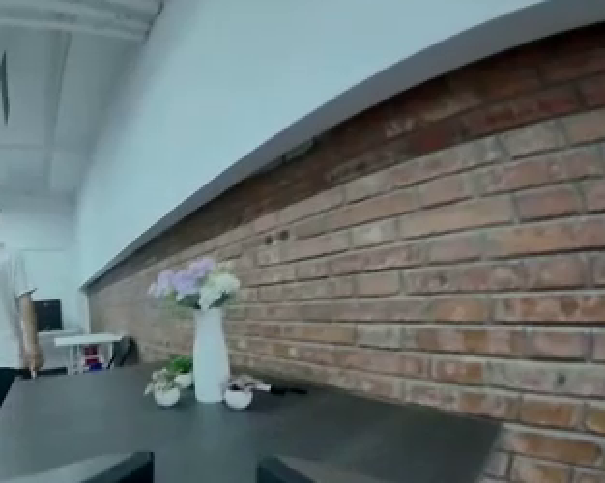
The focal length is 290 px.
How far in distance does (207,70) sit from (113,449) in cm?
121.0

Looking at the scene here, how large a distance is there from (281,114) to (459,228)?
18.92 inches

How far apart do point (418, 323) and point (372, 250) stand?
19.4 centimetres

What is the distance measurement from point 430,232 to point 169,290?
580 millimetres

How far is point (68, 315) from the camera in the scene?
330.8 centimetres

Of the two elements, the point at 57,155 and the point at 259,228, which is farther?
the point at 57,155

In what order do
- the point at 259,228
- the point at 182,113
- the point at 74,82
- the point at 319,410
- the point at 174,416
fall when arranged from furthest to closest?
the point at 74,82
the point at 182,113
the point at 259,228
the point at 319,410
the point at 174,416

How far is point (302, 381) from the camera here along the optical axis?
0.794 meters

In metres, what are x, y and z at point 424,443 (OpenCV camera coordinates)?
(0.217, 0.303, 0.408)

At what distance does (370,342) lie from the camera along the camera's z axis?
0.681 metres

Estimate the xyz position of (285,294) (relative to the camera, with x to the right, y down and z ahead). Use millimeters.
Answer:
(-48, 158, 880)

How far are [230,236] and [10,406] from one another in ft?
3.026

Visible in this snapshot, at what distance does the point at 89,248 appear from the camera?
8.506 feet

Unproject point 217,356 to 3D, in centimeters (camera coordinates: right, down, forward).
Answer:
(-19.5, 27.3, 64.0)

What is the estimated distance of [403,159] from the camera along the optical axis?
2.246 ft

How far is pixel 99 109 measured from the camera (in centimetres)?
240.0

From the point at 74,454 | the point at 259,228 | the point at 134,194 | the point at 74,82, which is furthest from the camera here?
the point at 74,82

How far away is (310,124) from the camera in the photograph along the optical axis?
738 millimetres

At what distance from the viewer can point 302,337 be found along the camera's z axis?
0.817m

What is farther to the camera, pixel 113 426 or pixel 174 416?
pixel 174 416

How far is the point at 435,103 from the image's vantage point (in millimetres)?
640

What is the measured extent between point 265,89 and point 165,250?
41.87 inches
